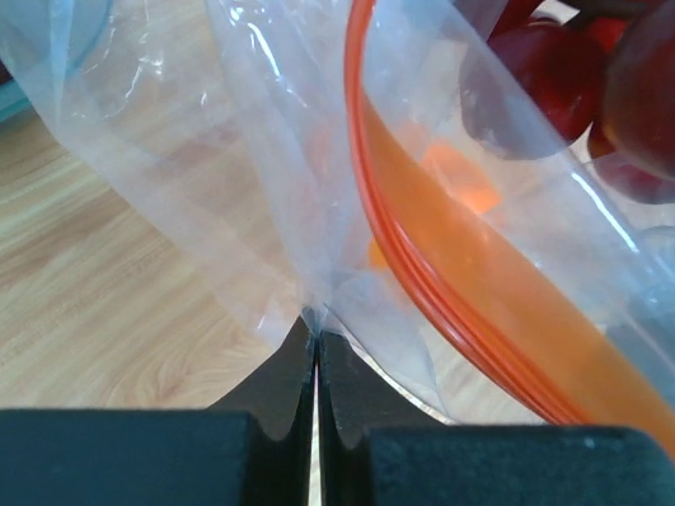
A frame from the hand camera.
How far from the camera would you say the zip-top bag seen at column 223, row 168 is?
7.9 inches
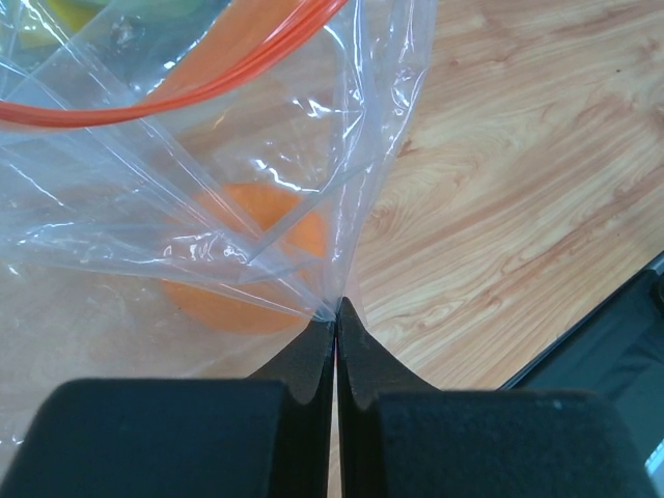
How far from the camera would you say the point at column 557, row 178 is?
15.3 inches
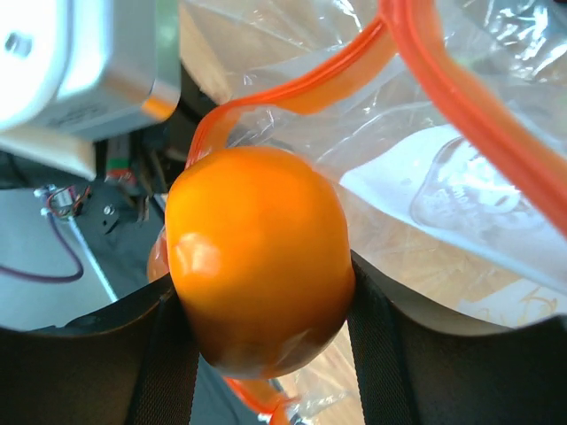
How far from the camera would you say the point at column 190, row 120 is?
6.3 inches
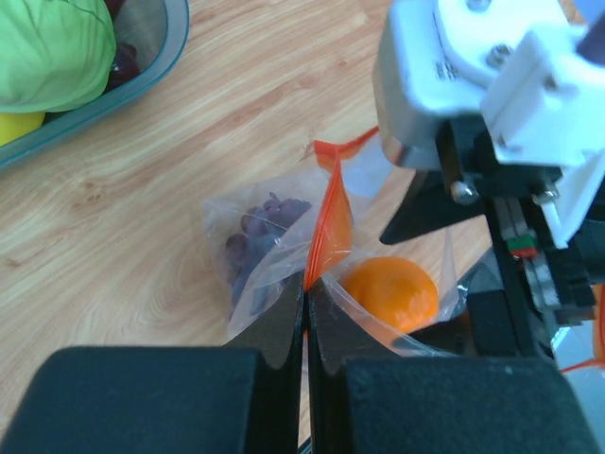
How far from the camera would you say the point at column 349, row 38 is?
15.9 inches
